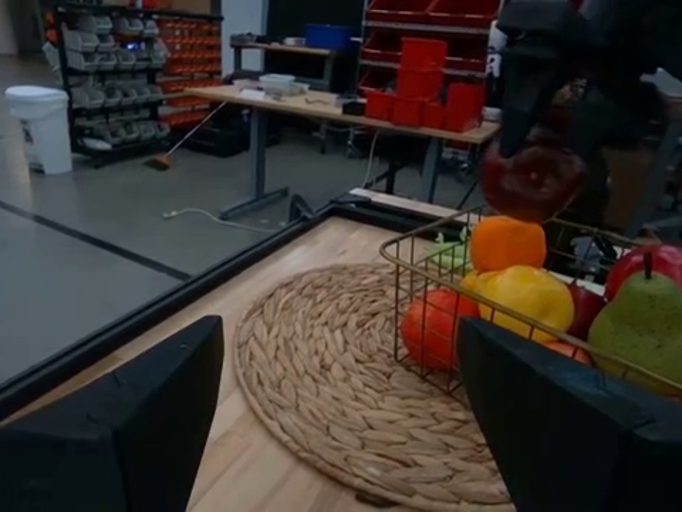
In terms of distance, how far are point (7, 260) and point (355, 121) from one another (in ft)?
6.361

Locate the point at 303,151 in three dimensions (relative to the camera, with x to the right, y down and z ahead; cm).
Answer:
(-38.8, -105.0, 462.6)

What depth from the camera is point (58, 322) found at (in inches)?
73.08

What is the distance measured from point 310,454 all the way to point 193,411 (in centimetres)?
29.7

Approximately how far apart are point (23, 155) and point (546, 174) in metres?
4.585

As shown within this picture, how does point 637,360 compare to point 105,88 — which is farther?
point 105,88

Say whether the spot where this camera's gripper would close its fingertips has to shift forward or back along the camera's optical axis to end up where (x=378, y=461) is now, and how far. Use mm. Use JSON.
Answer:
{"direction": "forward", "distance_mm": 240}

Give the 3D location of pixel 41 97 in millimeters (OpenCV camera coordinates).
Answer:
(-2217, -1176, 3229)

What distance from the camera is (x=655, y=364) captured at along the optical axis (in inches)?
12.33

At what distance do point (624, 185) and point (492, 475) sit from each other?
2.295 metres

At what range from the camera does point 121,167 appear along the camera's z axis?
381.7cm

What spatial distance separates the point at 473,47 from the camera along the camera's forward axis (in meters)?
3.649

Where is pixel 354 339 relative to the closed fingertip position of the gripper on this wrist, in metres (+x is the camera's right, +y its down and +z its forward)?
(0.012, 0.068, 0.379)

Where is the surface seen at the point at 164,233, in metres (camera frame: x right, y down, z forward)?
(-1.082, -0.135, 2.731)

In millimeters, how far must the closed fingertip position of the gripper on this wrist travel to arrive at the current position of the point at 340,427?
292

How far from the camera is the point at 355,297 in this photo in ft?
1.859

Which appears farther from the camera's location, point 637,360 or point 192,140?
point 192,140

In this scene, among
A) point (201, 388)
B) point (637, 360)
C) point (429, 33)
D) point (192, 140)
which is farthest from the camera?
point (192, 140)

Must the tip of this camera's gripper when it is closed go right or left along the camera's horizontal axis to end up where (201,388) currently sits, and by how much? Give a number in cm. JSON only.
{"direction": "left", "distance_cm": 2.8}

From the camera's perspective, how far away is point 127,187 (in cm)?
340.3

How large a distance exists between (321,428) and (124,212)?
2982 millimetres

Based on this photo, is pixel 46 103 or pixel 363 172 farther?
pixel 363 172

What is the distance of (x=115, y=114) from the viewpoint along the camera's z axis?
392.7 cm

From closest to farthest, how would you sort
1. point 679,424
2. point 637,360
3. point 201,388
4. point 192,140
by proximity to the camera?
1. point 679,424
2. point 201,388
3. point 637,360
4. point 192,140

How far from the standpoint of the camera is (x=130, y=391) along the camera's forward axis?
0.065 metres

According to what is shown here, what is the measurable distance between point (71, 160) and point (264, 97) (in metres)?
2.115

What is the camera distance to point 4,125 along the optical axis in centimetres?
439.1
